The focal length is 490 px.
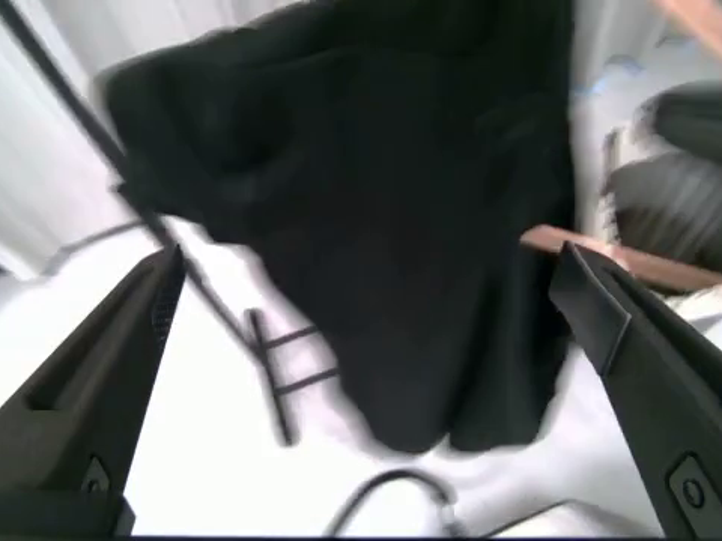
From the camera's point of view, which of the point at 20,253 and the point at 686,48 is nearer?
the point at 20,253

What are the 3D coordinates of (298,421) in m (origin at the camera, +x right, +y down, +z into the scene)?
(-0.158, 0.381, 1.219)

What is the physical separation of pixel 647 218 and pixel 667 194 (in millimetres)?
72

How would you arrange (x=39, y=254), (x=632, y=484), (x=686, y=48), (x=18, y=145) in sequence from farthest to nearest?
(x=686, y=48)
(x=39, y=254)
(x=18, y=145)
(x=632, y=484)

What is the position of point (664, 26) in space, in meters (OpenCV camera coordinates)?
(0.960, -0.778, 1.606)

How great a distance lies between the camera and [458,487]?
1092 millimetres

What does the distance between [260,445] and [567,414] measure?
731 millimetres

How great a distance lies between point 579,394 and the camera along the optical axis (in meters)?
1.17

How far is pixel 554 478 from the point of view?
1.08 m

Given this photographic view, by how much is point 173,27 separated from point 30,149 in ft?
1.67

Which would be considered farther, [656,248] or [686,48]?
[686,48]

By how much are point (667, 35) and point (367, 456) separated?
1.64 metres

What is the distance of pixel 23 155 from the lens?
1240 millimetres

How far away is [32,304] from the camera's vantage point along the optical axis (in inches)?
58.02

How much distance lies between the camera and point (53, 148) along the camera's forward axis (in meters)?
1.27

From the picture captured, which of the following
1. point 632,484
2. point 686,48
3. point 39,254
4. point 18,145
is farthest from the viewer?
point 686,48

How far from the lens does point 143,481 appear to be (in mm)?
1171

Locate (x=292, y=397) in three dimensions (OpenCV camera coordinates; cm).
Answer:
(-17.8, 32.9, 125.4)

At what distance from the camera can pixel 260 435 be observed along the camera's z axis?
47.65 inches

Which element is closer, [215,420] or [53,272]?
[215,420]

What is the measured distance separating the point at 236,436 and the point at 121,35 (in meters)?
1.01

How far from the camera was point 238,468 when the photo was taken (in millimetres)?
1173

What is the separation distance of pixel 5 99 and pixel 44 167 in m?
0.22
